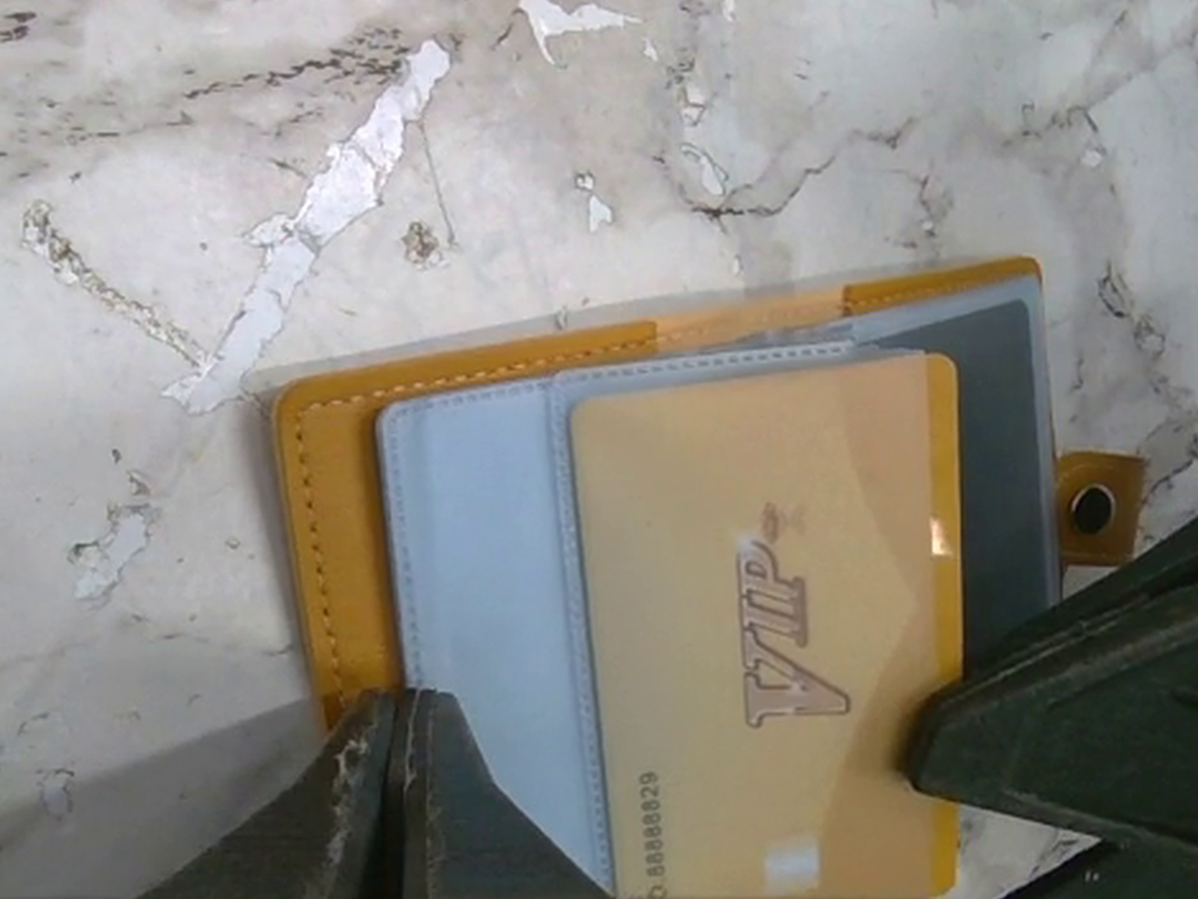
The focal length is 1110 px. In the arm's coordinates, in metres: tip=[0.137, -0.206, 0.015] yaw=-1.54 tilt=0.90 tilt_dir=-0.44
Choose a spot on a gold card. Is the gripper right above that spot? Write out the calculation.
Gold card: at (770, 483)
Where the gripper would land: (382, 704)
Error right in the picture ≈ 0.049 m
Error up in the picture ≈ 0.031 m
Picture right, in the arm's axes = (cos(yaw), sin(yaw)) = (cos(-1.54), sin(-1.54)) = (0.031, -1.000)
Picture up, in the arm's axes = (-sin(yaw), cos(yaw)) = (1.000, 0.031)
Move = error right · picture right + error up · picture up = 0.049 · (0.031, -1.000) + 0.031 · (1.000, 0.031) = (0.033, -0.048) m
Goal = tip + move = (0.137, -0.206) + (0.033, -0.048) = (0.170, -0.254) m
Length of the move = √(0.033² + (-0.048)²) = 0.058 m
Lined up (within 0.02 m)? 0.058 ≥ 0.02, so no
